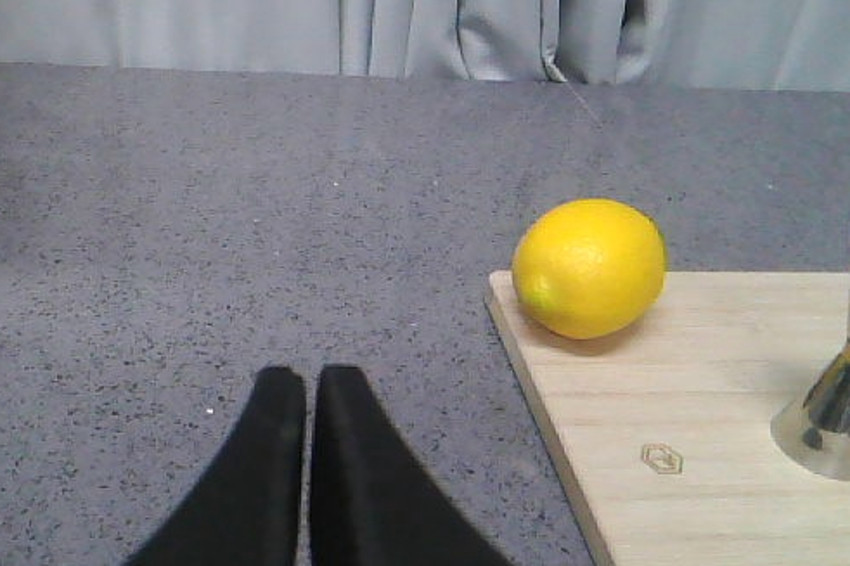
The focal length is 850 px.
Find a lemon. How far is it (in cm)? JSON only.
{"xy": [591, 258], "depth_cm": 40.2}
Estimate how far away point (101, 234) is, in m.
0.520
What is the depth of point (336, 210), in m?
0.562
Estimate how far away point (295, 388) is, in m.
0.105
